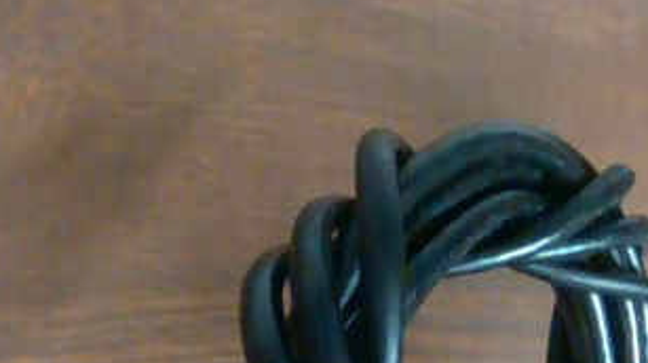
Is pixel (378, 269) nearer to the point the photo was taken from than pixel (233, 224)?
Yes.
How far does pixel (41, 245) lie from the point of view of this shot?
23.8 centimetres.
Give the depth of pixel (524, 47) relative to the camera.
33.9 centimetres.
